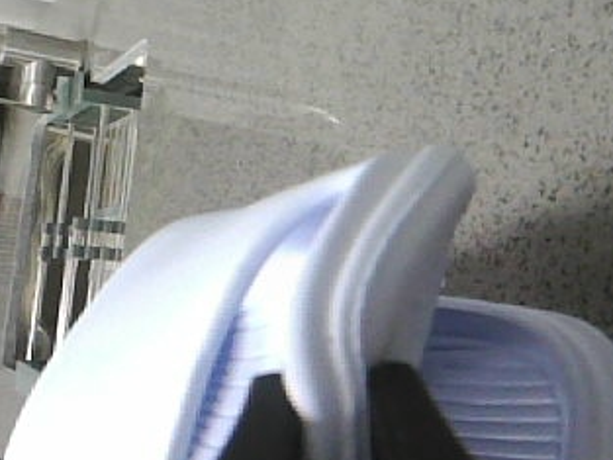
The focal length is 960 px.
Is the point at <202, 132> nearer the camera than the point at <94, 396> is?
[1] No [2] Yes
1
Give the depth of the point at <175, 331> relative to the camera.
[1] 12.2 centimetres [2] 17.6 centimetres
2
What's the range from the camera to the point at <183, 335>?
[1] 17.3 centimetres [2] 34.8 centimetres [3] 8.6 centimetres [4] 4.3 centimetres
1
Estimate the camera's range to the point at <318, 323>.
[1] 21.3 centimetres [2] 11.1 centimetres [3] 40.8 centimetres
2
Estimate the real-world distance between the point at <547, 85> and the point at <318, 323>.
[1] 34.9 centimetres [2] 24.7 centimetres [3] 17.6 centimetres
2
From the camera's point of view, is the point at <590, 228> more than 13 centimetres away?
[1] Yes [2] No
1
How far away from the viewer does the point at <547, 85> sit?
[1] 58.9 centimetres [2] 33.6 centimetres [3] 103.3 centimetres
2
